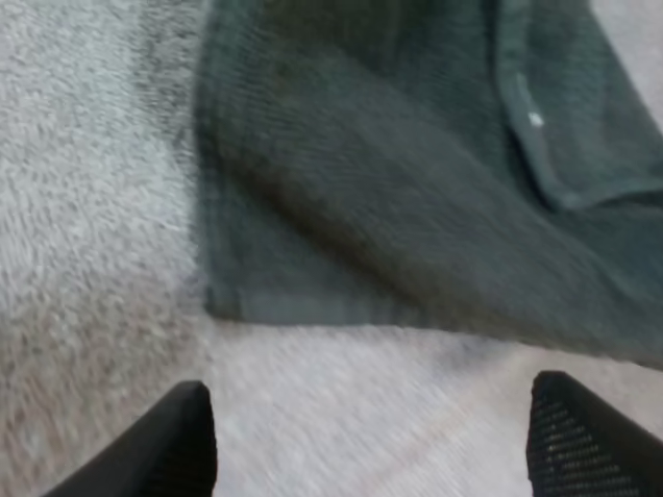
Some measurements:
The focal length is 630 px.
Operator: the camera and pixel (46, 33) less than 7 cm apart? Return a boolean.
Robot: false
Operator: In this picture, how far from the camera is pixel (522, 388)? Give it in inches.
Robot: 10.4 in
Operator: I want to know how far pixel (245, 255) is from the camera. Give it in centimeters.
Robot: 19.7 cm
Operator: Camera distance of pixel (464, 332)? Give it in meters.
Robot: 0.240 m
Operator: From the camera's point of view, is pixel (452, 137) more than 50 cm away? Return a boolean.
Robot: false
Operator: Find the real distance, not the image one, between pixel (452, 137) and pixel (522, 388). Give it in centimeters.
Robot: 10.9 cm
